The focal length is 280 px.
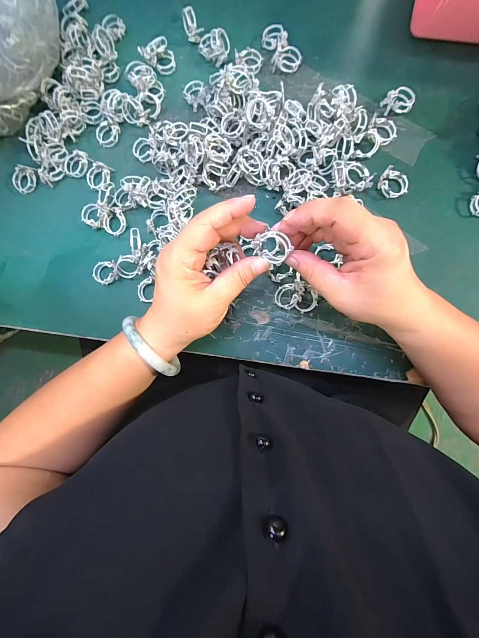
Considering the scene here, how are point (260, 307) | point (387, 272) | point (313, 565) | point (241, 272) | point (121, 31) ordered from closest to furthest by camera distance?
1. point (313, 565)
2. point (387, 272)
3. point (241, 272)
4. point (260, 307)
5. point (121, 31)

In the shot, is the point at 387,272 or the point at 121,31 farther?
the point at 121,31

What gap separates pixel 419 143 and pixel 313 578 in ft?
1.289

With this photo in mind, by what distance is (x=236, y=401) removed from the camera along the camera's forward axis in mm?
213

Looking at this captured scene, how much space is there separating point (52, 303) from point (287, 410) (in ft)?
0.949

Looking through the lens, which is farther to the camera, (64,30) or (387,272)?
(64,30)

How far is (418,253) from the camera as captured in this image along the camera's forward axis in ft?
0.978

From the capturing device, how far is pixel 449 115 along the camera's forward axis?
303mm

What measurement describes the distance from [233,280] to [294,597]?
0.181m

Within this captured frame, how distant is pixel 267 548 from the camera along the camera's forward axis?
138mm

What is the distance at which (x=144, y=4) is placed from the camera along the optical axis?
1.131 ft

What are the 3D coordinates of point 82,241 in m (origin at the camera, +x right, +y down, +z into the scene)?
(-0.186, -0.092, 0.320)

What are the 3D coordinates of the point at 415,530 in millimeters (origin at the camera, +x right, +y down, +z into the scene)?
(93, 113, 151)

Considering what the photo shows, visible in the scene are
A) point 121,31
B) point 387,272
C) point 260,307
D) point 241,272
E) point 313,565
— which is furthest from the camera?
point 121,31

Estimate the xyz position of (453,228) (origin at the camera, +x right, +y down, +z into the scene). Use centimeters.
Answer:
(22.6, -9.6, 29.4)

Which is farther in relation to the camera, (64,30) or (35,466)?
(64,30)

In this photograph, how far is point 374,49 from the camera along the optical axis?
0.318 metres

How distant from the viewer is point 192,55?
33.3 cm

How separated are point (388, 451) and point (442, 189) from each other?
279mm

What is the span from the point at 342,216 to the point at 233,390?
0.151 m

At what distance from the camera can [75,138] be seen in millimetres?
329

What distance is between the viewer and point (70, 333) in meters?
0.317

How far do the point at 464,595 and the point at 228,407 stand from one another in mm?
150
